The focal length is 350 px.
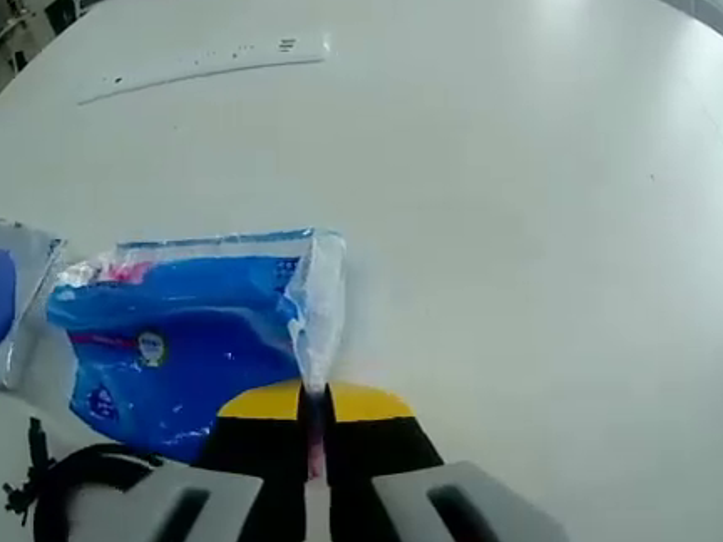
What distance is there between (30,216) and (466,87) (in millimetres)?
362

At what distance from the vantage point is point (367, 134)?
20.5 cm

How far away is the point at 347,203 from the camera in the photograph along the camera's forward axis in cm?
18.1

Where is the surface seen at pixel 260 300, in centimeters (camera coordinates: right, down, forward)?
(-3.4, 1.0, 11.5)

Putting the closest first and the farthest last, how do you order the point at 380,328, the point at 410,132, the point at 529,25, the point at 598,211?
the point at 380,328
the point at 598,211
the point at 410,132
the point at 529,25

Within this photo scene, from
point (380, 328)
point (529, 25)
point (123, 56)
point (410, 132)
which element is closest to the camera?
point (380, 328)

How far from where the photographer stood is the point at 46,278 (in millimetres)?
152

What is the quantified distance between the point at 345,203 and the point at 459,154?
0.074 m

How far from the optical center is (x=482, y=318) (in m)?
0.148

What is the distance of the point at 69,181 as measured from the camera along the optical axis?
20.8 centimetres

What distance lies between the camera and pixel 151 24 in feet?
1.201

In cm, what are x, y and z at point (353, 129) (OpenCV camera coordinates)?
(-0.3, -8.7, 20.8)

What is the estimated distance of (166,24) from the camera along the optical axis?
35.3 cm

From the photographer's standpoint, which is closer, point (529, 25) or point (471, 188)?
point (471, 188)

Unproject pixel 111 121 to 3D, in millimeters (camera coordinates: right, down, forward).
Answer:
(-225, -133, 242)

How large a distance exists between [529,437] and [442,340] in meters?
0.058

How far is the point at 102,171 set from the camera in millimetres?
208

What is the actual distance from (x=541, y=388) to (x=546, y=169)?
12.6cm

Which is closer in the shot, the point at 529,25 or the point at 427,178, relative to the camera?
the point at 427,178

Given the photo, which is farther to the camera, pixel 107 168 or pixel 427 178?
pixel 107 168

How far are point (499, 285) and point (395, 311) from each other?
0.164ft

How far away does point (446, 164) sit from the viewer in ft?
0.624

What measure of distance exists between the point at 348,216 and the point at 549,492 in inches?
6.38
